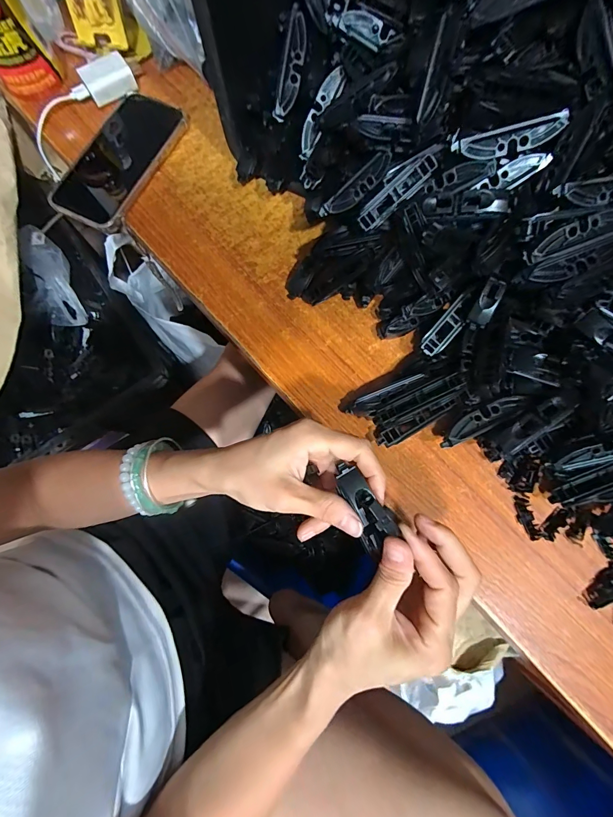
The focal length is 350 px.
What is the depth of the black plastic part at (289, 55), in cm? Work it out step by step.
Edges: (301, 9), (281, 123)
True span ≈ 10.2 cm
Span in pixels = √((301 − 281)² + (123 − 9)²) = 116 px
Distance = focal length × true span ÷ span in pixels = 350 × 10.2 ÷ 116 = 30.8 cm
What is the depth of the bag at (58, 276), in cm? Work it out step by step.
Edges: (29, 225), (73, 327)
True span ≈ 22.0 cm
Span in pixels = √((73 − 29)² + (327 − 225)²) = 111 px
Distance = focal length × true span ÷ span in pixels = 350 × 22.0 ÷ 111 = 69.4 cm
